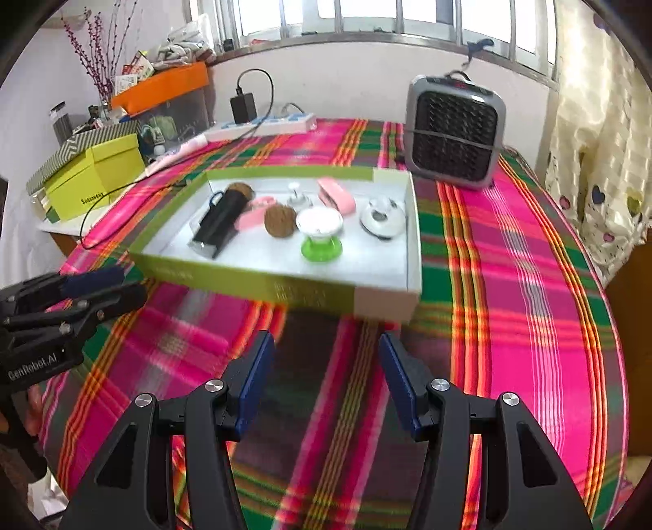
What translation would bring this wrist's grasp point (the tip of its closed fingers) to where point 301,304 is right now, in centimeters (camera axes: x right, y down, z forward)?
(-1.6, -1.6, 3.6)

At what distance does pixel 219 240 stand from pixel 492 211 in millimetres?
289

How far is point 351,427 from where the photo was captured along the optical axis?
118 millimetres

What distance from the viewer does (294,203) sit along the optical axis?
229 mm

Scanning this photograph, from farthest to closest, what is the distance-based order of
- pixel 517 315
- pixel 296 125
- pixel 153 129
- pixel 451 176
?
pixel 153 129 > pixel 296 125 > pixel 451 176 > pixel 517 315

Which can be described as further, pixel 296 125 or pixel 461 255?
pixel 296 125

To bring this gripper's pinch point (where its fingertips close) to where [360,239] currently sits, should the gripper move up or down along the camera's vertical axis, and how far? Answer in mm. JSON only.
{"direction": "up", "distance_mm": 65}

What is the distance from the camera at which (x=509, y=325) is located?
145 mm

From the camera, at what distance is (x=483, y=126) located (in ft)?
0.63

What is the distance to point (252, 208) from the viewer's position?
0.23 m

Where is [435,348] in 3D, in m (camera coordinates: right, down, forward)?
(0.070, 0.048, 0.144)

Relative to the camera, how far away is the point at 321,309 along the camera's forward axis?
165 millimetres

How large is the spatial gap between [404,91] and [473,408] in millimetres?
622

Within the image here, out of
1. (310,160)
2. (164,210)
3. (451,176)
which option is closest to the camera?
(164,210)

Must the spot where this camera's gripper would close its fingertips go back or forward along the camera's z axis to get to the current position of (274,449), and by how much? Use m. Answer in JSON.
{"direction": "back", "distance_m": 0.018}

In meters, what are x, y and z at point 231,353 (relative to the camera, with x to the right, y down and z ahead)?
(-0.061, 0.053, 0.151)

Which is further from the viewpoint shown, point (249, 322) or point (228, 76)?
point (228, 76)

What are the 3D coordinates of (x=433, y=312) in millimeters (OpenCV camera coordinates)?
(76, 27, 161)

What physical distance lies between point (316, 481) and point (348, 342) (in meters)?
0.09

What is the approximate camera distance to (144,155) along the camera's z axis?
0.49 meters

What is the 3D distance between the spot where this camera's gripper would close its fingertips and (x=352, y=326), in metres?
0.04

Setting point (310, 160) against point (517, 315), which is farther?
point (310, 160)

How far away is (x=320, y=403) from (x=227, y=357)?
0.222 feet

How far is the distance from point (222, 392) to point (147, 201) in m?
0.38

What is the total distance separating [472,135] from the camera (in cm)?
20.6

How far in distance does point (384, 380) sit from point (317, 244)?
11.0 centimetres

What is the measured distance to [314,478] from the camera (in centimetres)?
9.9
